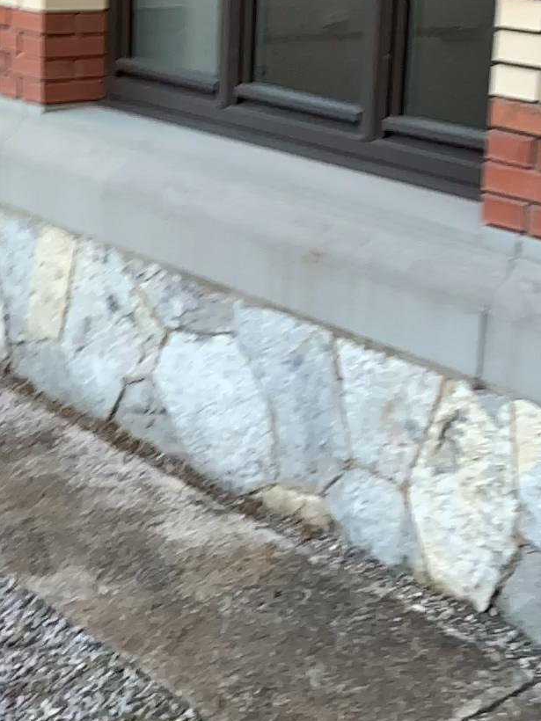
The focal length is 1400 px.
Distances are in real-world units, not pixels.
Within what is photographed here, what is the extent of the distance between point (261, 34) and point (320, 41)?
0.24m

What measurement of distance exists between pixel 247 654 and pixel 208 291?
1.02 metres

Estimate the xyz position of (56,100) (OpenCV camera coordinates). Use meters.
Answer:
(-0.66, -0.80, 4.26)

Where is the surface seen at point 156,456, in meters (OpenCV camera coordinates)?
(-0.31, 0.26, 3.83)

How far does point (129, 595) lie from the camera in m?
3.15

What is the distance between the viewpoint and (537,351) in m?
2.84

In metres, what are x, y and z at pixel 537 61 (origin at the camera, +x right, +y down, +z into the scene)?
(0.55, -0.61, 2.79)

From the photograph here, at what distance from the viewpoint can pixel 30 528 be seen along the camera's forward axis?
3439 millimetres

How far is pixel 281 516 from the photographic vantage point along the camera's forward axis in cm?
351

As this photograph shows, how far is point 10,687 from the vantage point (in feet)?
9.21

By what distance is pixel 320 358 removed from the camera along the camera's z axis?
332 centimetres

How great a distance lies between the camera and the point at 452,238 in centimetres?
305

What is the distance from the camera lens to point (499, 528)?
301 centimetres

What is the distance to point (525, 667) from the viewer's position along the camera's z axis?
2908 millimetres
